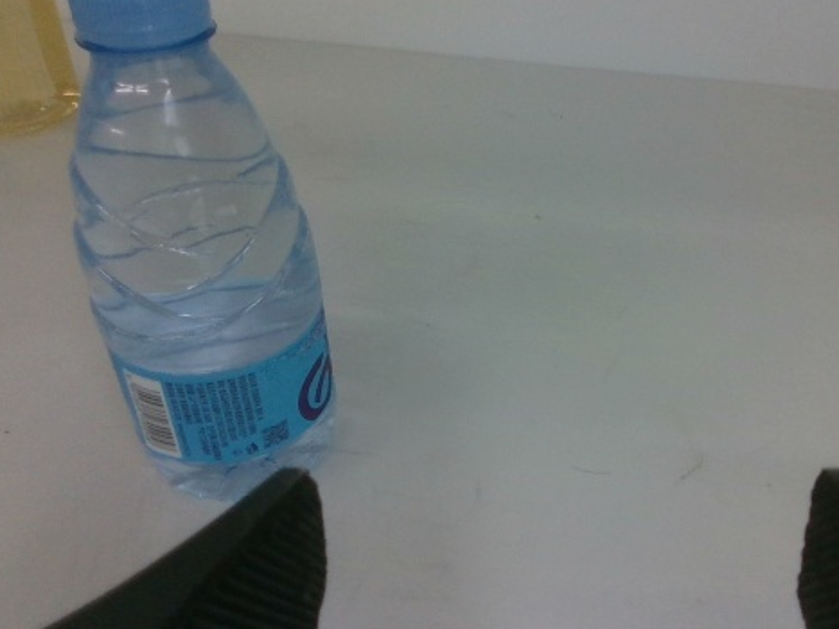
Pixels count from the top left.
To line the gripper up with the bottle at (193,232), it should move 95 millimeters left and 14 millimeters up.
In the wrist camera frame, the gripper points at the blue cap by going up.
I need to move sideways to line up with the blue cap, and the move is 95 millimeters left.
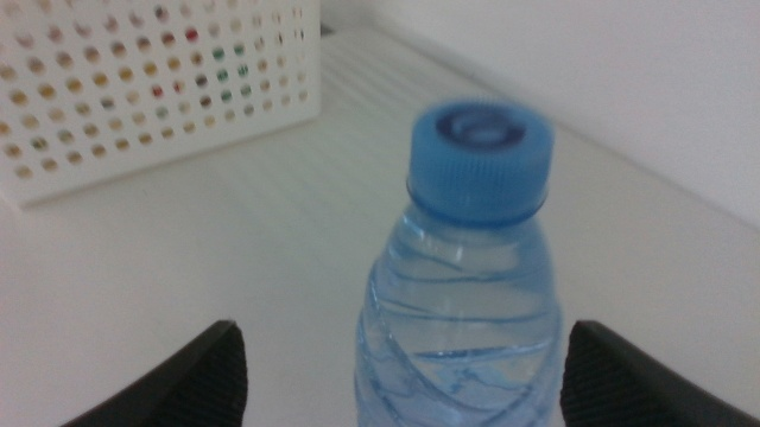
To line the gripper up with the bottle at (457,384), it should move 29 millimeters right and 93 millimeters down.
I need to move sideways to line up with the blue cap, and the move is 72 millimeters right.
